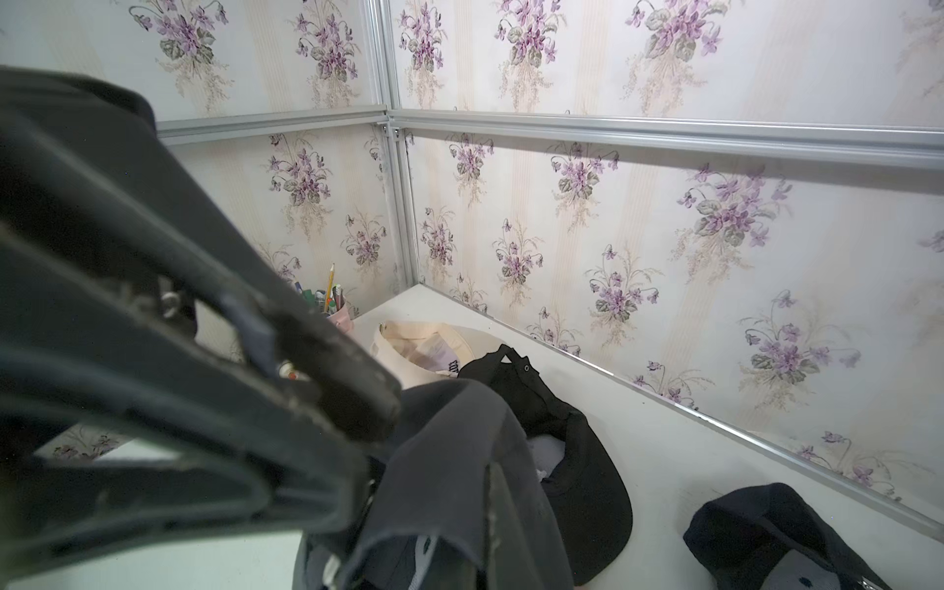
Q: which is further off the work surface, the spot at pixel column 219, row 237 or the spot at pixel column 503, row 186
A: spot at pixel column 219, row 237
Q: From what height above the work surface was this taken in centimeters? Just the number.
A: 42.3
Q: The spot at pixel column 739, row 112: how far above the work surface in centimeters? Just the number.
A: 40.4
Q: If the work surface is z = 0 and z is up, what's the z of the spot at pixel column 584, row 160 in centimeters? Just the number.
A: 33.2
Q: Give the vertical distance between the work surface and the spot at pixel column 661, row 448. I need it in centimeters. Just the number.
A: 0.0
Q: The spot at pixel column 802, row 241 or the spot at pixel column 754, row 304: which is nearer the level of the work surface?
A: spot at pixel column 754, row 304
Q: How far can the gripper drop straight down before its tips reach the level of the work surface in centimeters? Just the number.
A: 33.2
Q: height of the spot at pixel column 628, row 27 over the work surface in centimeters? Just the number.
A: 49.2
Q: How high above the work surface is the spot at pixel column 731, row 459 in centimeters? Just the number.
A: 0.0
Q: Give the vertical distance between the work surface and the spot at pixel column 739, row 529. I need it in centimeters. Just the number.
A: 4.7
